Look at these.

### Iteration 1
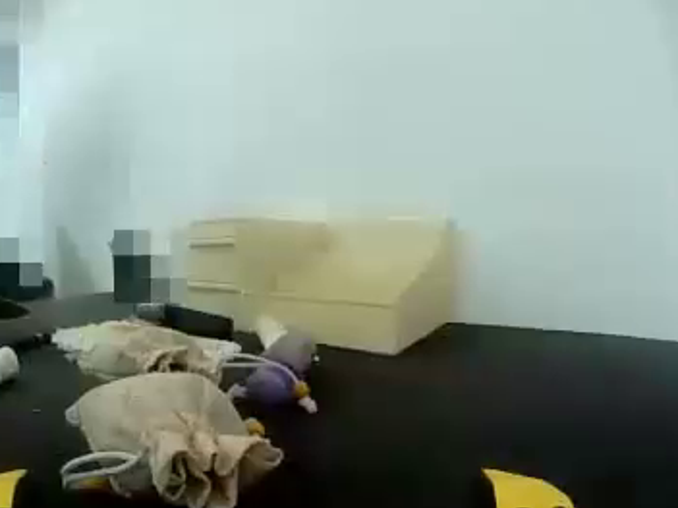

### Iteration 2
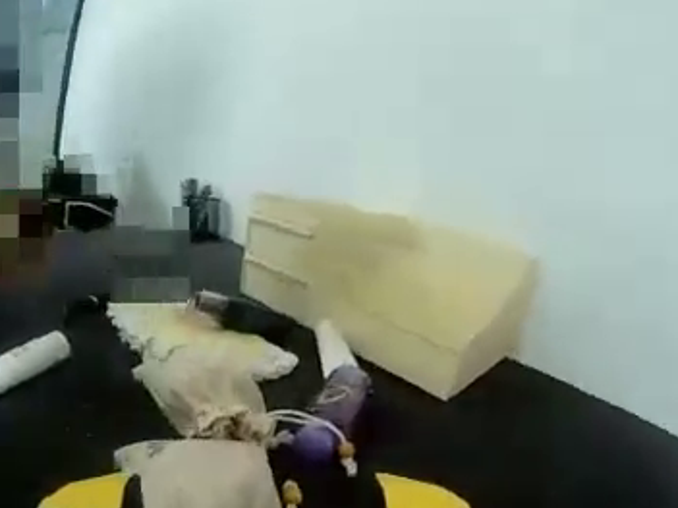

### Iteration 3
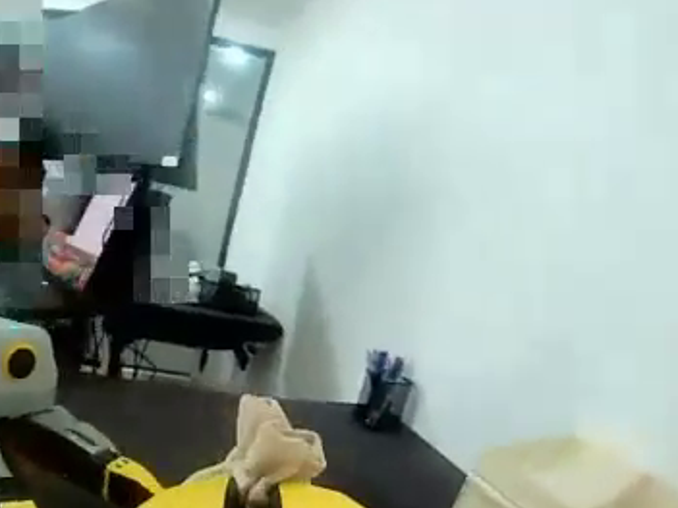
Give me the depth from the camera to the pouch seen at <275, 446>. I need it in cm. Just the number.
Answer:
10.4
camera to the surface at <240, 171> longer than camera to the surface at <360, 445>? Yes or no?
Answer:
Yes
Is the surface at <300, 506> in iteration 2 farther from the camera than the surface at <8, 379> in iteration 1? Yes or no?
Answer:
No
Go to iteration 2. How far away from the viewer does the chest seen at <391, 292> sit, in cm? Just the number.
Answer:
50.3
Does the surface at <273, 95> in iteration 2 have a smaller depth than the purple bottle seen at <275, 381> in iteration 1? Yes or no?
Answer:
No
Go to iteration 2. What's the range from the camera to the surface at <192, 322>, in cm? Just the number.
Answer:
40.2
